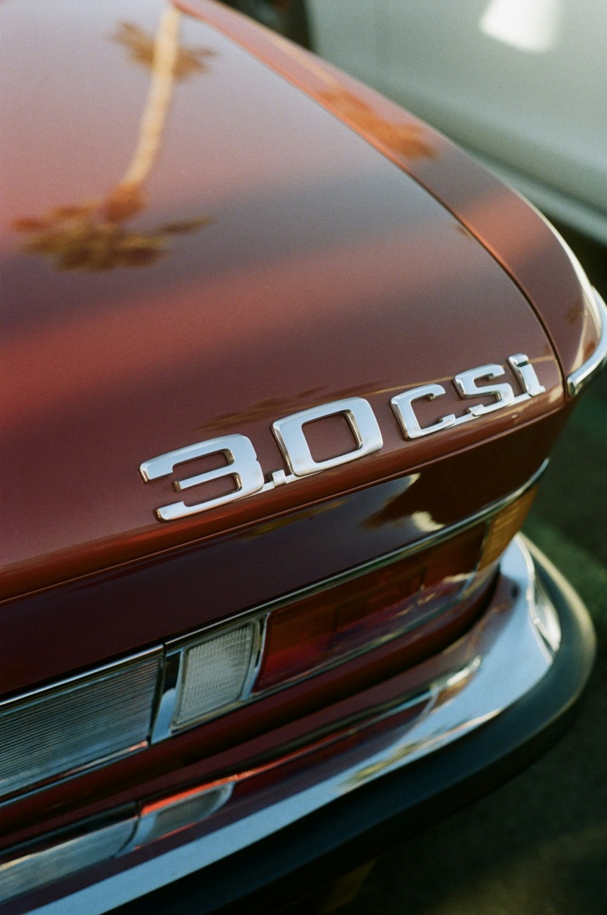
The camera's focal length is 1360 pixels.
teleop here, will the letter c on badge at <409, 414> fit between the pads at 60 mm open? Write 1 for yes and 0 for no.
1
